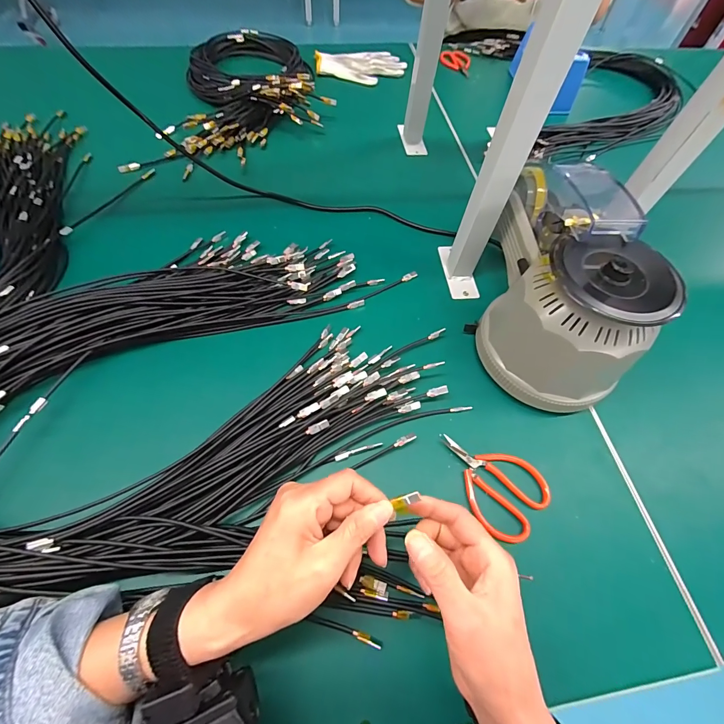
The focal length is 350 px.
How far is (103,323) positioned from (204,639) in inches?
14.08

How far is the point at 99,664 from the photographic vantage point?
0.696ft

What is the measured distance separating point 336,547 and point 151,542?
0.191 meters

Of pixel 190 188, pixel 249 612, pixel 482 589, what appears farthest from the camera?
pixel 190 188

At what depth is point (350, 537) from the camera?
0.711 feet

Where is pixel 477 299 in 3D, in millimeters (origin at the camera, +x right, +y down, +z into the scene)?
(157, -85, 478)

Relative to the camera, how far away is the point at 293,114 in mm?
634

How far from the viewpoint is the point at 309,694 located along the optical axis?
0.282m

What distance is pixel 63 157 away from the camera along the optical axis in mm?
601

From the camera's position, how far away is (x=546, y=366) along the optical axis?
0.383 meters

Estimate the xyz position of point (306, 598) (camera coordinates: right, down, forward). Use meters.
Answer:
(-0.032, 0.136, 0.201)

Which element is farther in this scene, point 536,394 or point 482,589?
point 536,394

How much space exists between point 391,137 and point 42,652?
0.783 meters

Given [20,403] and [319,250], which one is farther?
[319,250]

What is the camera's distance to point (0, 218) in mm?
489

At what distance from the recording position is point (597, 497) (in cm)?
36.2

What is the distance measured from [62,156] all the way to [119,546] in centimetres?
66.6

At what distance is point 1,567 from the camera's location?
0.271m

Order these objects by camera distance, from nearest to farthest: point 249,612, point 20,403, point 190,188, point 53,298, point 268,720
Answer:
point 249,612
point 268,720
point 20,403
point 53,298
point 190,188

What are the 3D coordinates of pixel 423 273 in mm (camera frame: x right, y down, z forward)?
(86, -125, 496)

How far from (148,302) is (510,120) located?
43.5cm

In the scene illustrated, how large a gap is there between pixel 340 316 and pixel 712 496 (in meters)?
0.463

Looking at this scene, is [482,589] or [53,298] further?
[53,298]
